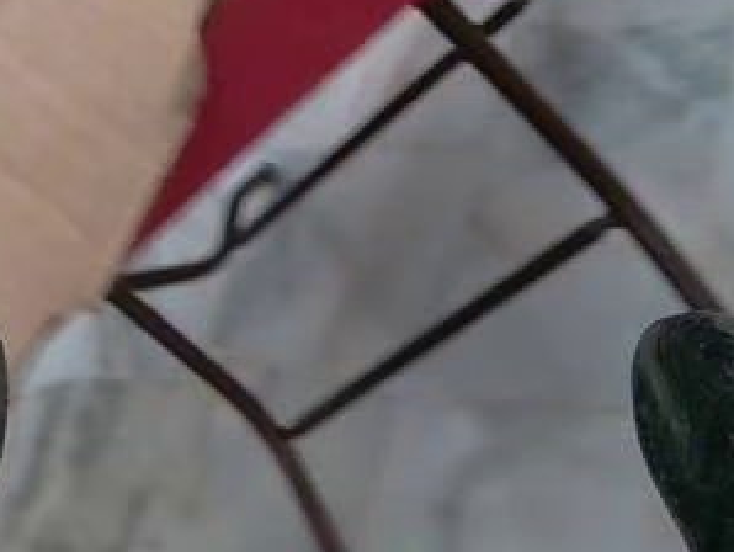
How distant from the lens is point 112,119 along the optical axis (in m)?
0.157

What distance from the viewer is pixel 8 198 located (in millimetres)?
154

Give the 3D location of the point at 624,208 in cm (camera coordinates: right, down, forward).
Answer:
(18.6, -4.9, 75.0)

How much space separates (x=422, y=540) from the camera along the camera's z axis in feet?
3.256

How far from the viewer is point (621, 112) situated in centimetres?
94.9

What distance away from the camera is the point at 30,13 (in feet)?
0.500

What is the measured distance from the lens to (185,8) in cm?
15.9

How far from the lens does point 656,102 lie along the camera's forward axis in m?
0.932

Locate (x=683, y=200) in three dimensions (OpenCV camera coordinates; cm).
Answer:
(27.3, -6.4, 89.8)

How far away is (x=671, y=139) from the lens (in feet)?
3.005

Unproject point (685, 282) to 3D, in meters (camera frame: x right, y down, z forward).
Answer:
(0.243, 0.006, 0.791)

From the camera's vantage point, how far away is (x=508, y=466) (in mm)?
939
